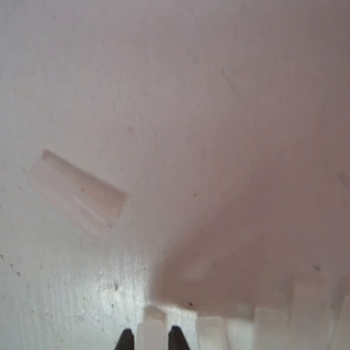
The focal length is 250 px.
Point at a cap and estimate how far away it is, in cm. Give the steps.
Pixel: (77, 187)
Opposite edges: (31, 170), (117, 218)
Span in pixels = √((117 - 31)² + (218 - 170)²) = 98 px
Actual span ≈ 4.3 cm
Depth = focal length × actual span / span in pixels = 250 × 4.3 / 98 = 11.0 cm
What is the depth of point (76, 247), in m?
0.114
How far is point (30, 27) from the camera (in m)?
0.097
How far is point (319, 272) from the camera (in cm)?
9.3
